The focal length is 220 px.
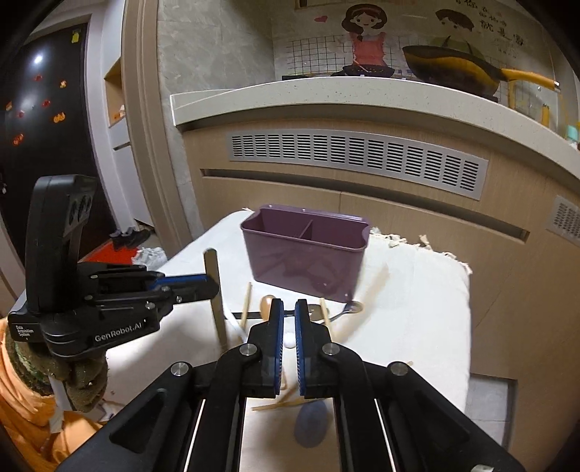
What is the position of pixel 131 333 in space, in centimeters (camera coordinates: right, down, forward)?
(-8.8, 4.8, 9.5)

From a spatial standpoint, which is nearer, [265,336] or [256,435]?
[265,336]

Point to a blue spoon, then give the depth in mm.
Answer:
(310, 423), 188 mm

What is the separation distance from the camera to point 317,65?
74.7cm

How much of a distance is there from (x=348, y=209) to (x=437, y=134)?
0.816ft

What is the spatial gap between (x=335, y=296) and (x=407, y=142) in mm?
296

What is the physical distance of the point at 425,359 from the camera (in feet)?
0.760

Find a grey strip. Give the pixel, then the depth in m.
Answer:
[211, 264], 0.183 m

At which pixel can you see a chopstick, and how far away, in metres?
[325,312], 0.321 metres

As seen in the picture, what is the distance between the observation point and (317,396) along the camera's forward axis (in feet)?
0.226

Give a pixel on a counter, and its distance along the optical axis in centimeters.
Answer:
(326,94), 33.0 centimeters

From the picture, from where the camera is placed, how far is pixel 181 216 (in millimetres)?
683

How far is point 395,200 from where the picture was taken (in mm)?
408

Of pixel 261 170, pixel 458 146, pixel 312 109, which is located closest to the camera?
pixel 458 146

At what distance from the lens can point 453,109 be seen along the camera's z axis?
231 millimetres

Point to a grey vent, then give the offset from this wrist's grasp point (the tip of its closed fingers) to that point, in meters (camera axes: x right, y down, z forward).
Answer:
(355, 160), offset (0.128, -0.203, 0.268)

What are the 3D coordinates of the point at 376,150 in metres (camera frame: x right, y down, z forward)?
(0.162, -0.178, 0.365)

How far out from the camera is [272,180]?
538mm

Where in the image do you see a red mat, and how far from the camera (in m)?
[121, 253], 1.347 m

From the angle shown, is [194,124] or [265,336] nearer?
[265,336]

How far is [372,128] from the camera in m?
0.346

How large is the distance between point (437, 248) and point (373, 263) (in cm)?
15.5

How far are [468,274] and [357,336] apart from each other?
0.943 feet
